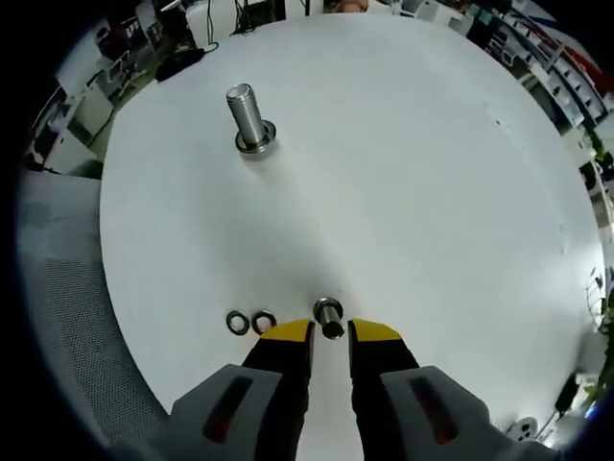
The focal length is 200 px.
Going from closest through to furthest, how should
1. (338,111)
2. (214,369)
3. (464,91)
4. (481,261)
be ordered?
(214,369)
(481,261)
(338,111)
(464,91)

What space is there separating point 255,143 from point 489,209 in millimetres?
233

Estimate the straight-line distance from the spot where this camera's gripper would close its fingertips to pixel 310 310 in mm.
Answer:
20

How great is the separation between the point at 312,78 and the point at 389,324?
266mm

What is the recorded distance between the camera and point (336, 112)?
17.8cm

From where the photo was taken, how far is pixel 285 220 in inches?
5.85

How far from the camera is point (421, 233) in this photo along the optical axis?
5.85 inches

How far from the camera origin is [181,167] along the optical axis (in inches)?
6.31

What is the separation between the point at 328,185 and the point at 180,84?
313 mm

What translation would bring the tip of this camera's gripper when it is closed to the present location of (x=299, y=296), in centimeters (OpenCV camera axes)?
(-2.6, -1.0, 0.8)

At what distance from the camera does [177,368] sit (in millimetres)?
114

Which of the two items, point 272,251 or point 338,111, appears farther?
point 338,111

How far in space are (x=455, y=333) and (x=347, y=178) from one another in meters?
0.161

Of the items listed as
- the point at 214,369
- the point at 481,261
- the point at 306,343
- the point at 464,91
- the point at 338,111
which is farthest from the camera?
the point at 464,91

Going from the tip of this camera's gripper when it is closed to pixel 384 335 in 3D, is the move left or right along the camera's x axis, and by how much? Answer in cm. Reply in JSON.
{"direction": "right", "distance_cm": 1.7}

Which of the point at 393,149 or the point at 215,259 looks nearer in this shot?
the point at 215,259

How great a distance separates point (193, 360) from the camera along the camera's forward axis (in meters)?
0.118

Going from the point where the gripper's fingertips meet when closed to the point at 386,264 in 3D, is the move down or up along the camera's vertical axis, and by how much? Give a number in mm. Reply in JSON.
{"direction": "up", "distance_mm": 31}

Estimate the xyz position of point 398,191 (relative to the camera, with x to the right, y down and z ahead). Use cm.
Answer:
(6.3, -3.2, 15.7)

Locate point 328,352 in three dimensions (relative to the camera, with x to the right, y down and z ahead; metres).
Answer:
(0.005, 0.086, 0.125)

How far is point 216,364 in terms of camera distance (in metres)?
0.119

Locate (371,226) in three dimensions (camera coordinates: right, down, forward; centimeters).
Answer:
(3.7, -0.4, 14.9)

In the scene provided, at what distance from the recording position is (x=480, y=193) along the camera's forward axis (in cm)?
16.1

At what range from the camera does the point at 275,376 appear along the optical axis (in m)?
0.053

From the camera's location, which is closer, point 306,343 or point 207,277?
point 306,343

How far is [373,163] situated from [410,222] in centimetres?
5.8

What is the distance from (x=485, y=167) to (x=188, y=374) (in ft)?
1.210
